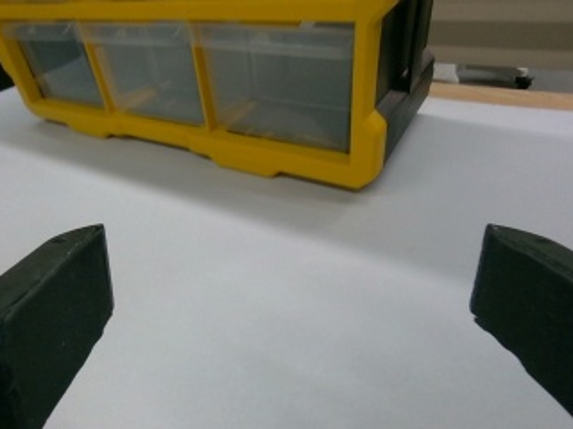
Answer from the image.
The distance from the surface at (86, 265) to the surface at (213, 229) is 0.169 m.
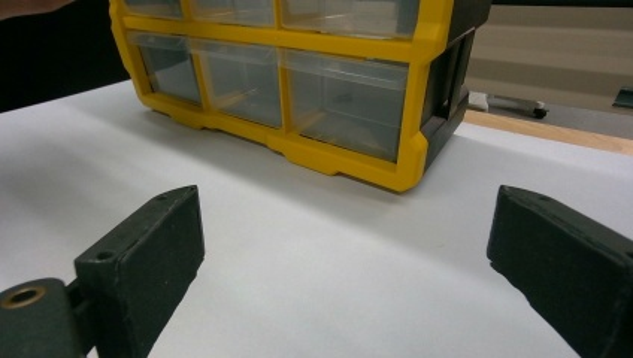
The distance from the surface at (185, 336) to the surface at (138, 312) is 0.129 m.
